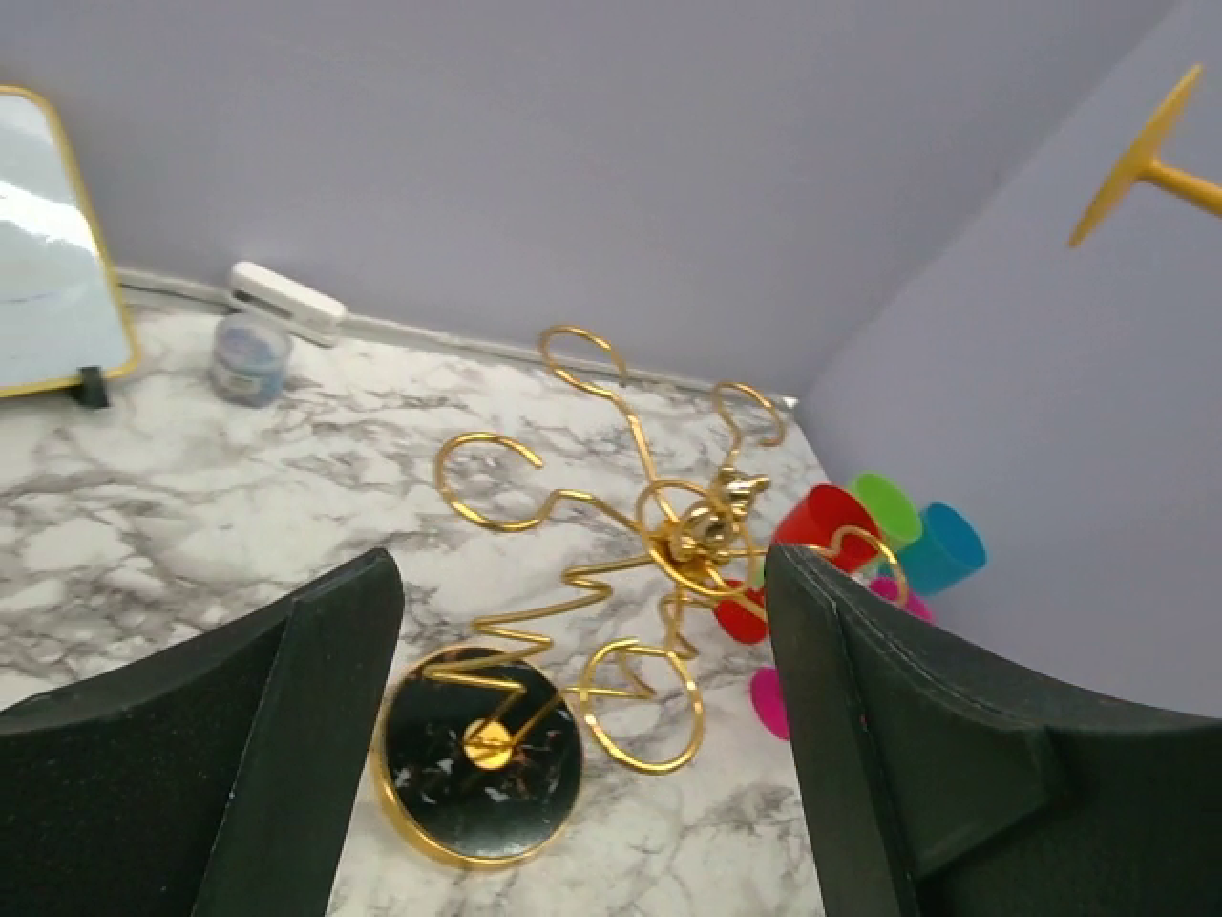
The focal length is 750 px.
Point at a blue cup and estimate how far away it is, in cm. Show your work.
Location: (948, 553)
Edge pixels: (922, 525), (956, 582)
Size in pixels = sqrt((956 - 922)^2 + (582 - 525)^2) = 66 px
Real size ≈ 6.7 cm
Distance from the camera = focal length * real size / size in pixels = 750 * 6.7 / 66 = 76.1 cm
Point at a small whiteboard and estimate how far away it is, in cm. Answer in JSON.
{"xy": [65, 323], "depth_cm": 53.2}
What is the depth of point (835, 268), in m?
0.935
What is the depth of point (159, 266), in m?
0.666
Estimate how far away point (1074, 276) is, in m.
0.819
